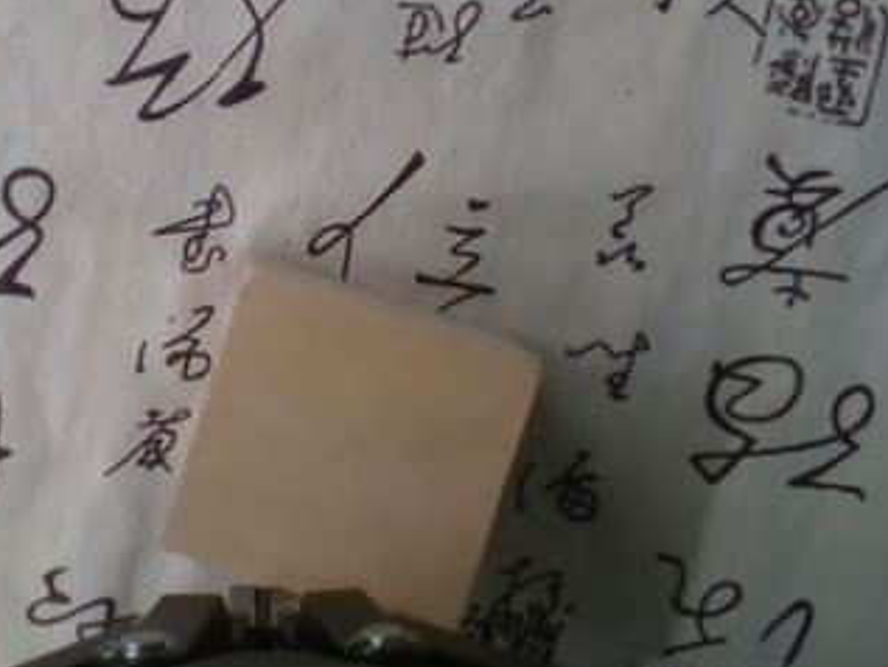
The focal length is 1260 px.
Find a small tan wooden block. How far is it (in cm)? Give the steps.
Position in the image: (362, 424)
Edges: (209, 404), (497, 497)
Size in pixels = √((497 − 209)² + (497 − 404)²) = 303 px
Physical size ≈ 5.9 cm
Distance from the camera = focal length × physical size / size in pixels = 1260 × 5.9 / 303 = 24.5 cm
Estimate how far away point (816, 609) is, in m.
0.31
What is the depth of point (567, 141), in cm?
30.3
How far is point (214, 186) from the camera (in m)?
0.30
